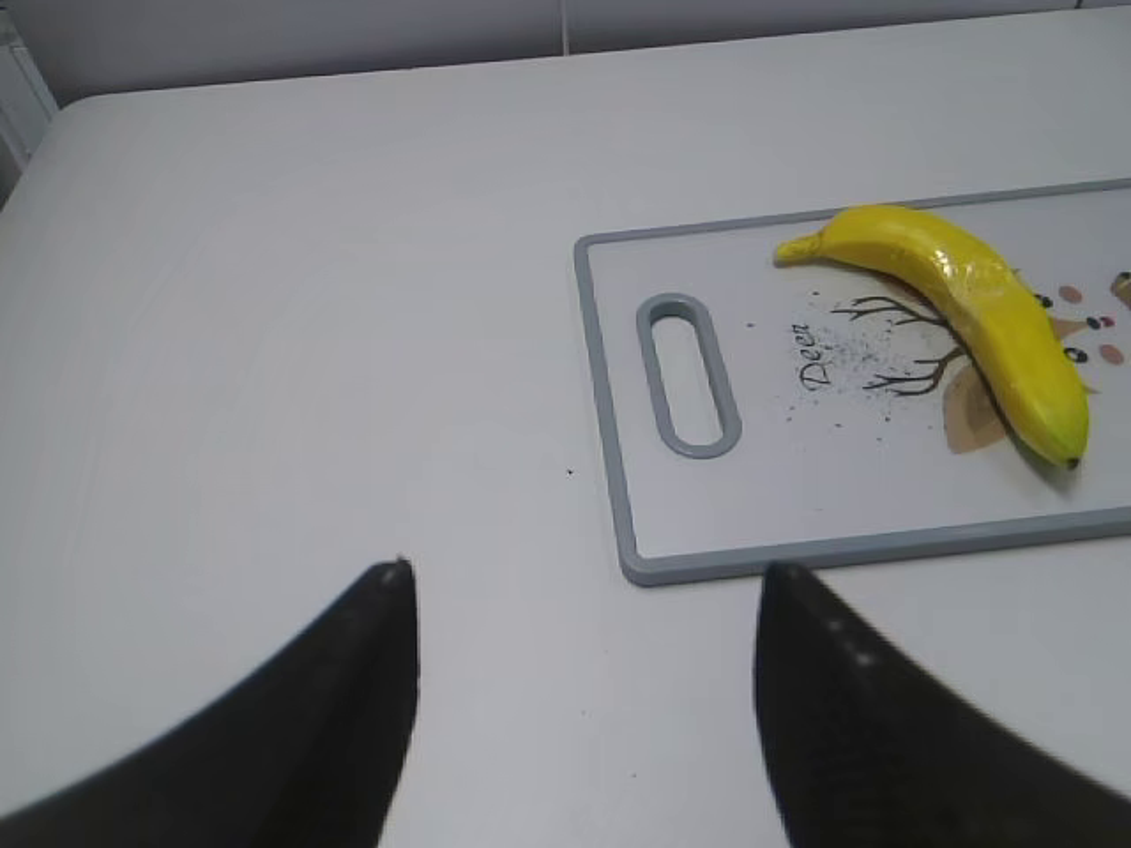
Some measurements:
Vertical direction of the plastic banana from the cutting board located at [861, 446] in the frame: up
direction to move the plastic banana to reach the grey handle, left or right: left
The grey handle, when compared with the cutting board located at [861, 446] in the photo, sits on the left.
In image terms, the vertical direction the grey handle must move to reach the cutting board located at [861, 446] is down.
